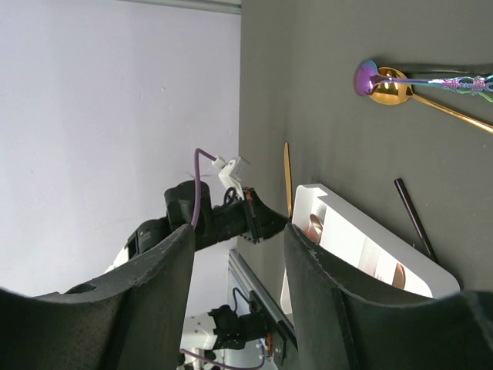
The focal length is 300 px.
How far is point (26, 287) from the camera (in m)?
0.82
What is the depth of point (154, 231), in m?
0.48
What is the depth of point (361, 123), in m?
0.40
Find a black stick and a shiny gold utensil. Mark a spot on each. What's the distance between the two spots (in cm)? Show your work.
Black stick: at (428, 252), depth: about 31.9 cm
Shiny gold utensil: at (389, 94), depth: about 33.9 cm
Gap in the image plane: about 17.7 cm
Depth gap = 33.9 - 31.9 = 2.0 cm
Total distance = sqrt(gap in the image plane^2 + depth gap^2) = sqrt(17.7^2 + 2.0^2) = 17.8 cm
